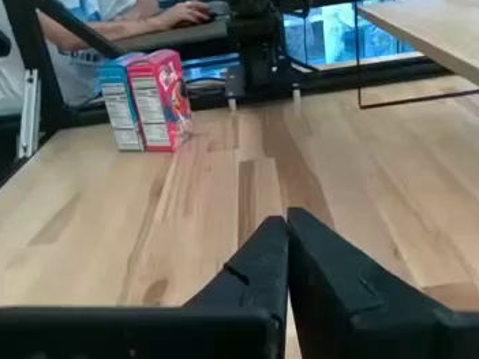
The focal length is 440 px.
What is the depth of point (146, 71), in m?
0.565
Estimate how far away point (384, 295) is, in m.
0.063
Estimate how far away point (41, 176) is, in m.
0.596
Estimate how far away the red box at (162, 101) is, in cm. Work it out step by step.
Real span ≈ 13.1 cm
Opposite edges: (150, 54), (174, 149)
Span in pixels = √((174 - 150)² + (149 - 54)²) = 98 px
Distance from the camera = focal length × real span / span in pixels = 440 × 13.1 / 98 = 58.8 cm
